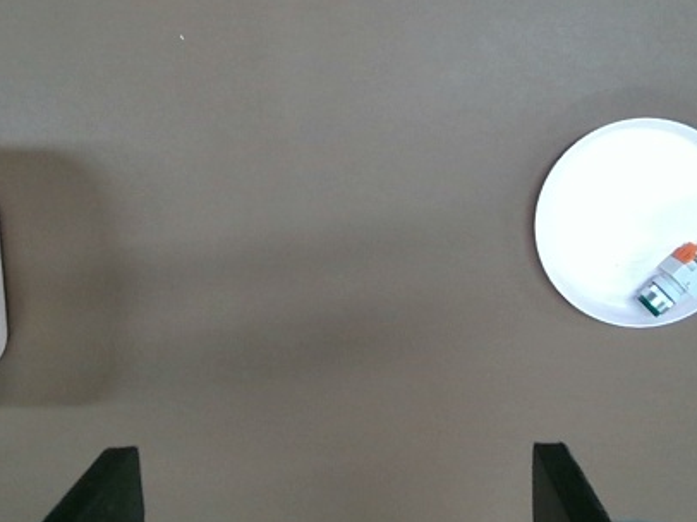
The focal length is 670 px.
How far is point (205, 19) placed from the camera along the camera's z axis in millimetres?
598

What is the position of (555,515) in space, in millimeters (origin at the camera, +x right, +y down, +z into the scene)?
(41, 50, 131)

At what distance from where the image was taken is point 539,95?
0.571m

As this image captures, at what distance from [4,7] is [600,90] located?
21.81 inches

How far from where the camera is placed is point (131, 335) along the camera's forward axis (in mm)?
668

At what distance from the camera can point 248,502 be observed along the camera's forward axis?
686 millimetres

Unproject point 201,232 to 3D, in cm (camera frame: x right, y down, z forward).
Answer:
(-13.8, -2.8, 63.8)

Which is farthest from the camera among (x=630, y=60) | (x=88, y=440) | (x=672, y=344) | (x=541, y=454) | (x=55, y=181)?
(x=88, y=440)

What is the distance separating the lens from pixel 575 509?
120 millimetres

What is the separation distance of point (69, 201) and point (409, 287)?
0.337 m

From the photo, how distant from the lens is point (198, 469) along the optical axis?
0.686 metres

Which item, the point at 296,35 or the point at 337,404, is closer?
the point at 296,35

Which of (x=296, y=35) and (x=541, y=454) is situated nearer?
(x=541, y=454)

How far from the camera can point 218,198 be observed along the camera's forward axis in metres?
0.629

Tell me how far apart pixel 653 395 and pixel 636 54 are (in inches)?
12.26

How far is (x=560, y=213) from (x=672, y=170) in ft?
0.337

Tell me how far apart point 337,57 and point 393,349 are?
0.903 feet

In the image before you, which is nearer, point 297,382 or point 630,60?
point 630,60

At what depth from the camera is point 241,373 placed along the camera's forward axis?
66.0cm

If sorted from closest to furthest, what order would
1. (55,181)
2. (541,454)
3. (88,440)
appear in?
1. (541,454)
2. (55,181)
3. (88,440)

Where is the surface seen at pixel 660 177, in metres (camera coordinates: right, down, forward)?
(0.274, -0.073, 0.565)

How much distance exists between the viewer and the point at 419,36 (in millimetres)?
576

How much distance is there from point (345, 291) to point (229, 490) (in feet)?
0.784
